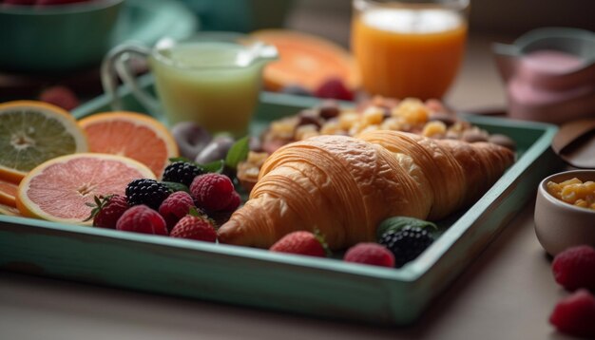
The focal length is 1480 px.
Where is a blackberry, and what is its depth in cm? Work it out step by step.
Position in the image: (406, 243)
Endpoints: (378, 242), (432, 237)
Size in the image = sqrt((432 - 378)^2 + (242 - 237)^2) = 54 px
Real size: about 2.6 cm
Depth = focal length * real size / size in the image = 1480 * 2.6 / 54 = 71.3 cm
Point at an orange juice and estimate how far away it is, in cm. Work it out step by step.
Position in the image: (408, 49)
Endpoints: (352, 47), (463, 50)
Size in the image = sqrt((463 - 352)^2 + (50 - 47)^2) = 111 px
Real size: about 7.4 cm
Depth = focal length * real size / size in the image = 1480 * 7.4 / 111 = 98.7 cm
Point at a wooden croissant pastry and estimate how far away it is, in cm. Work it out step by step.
Position in the image: (361, 184)
Endpoints: (219, 230), (512, 156)
Size in the image = sqrt((512 - 219)^2 + (230 - 156)^2) = 302 px
Real size: about 15.3 cm
Depth = focal length * real size / size in the image = 1480 * 15.3 / 302 = 75.0 cm
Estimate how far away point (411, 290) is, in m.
0.67
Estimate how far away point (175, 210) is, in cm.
74.1
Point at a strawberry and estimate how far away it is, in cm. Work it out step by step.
Position in the image: (301, 244)
Endpoints: (273, 244), (327, 247)
Size in the image = sqrt((327 - 273)^2 + (247 - 244)^2) = 54 px
Real size: about 2.6 cm
Depth = focal length * real size / size in the image = 1480 * 2.6 / 54 = 71.3 cm
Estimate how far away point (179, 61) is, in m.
0.93
